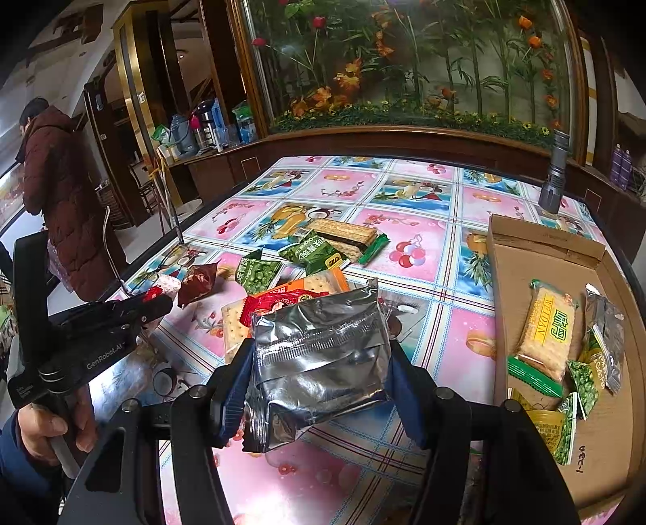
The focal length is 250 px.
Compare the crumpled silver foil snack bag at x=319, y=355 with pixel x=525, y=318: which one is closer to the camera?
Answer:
the crumpled silver foil snack bag at x=319, y=355
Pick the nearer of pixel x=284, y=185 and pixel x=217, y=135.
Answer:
pixel x=284, y=185
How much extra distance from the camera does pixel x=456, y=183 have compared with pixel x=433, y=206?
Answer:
~52 millimeters
